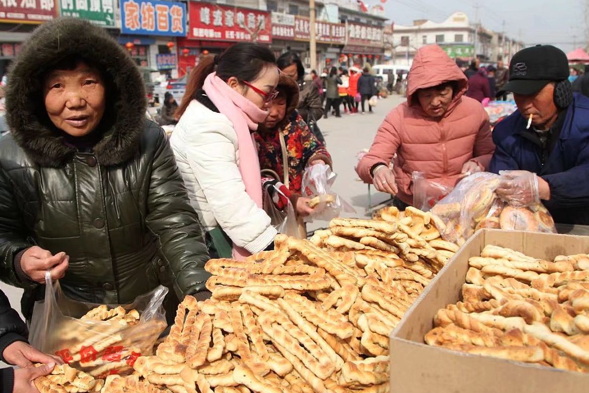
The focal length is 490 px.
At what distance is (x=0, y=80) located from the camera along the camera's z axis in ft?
66.2

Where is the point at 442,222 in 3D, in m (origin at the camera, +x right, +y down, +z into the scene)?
(0.67, 0.12, 2.26)

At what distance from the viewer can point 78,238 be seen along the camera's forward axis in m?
2.04

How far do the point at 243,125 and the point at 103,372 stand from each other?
1.43 m

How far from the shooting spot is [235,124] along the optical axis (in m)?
2.57

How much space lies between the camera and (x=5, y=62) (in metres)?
20.3

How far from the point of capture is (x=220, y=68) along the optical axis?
2752 millimetres

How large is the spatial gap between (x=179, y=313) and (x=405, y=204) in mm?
2285

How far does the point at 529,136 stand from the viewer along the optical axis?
2.64 m

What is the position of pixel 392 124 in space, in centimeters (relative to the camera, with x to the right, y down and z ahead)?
(66, -48, 331)

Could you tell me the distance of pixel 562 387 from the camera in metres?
0.91

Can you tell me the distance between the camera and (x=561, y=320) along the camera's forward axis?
121cm

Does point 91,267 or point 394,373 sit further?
point 91,267

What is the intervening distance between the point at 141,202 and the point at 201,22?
28270 millimetres

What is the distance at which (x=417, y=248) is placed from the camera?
200 cm

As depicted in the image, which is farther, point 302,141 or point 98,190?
point 302,141

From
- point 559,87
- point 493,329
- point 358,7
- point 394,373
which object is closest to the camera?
point 394,373

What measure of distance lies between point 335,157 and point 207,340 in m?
10.2

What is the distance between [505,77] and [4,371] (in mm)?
14852

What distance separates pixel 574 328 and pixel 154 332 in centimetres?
129

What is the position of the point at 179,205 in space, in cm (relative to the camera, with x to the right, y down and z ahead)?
(-50, 4, 213)

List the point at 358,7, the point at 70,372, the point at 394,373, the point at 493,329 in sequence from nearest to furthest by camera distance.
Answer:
the point at 394,373 < the point at 493,329 < the point at 70,372 < the point at 358,7

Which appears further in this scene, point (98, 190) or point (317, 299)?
point (98, 190)
